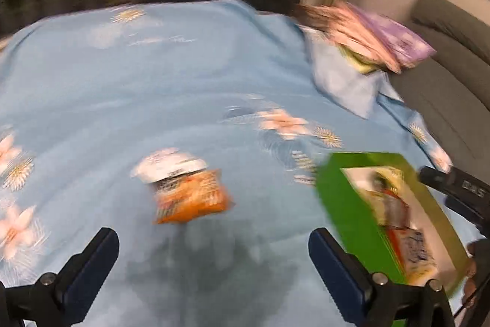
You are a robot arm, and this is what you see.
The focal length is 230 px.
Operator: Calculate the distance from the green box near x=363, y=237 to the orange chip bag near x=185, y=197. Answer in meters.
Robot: 0.218
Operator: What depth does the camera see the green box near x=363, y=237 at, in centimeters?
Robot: 22.1
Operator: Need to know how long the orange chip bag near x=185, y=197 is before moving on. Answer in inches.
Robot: 3.1
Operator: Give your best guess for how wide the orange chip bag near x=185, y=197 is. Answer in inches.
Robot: 2.0
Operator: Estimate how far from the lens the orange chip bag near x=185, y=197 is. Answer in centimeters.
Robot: 25.3
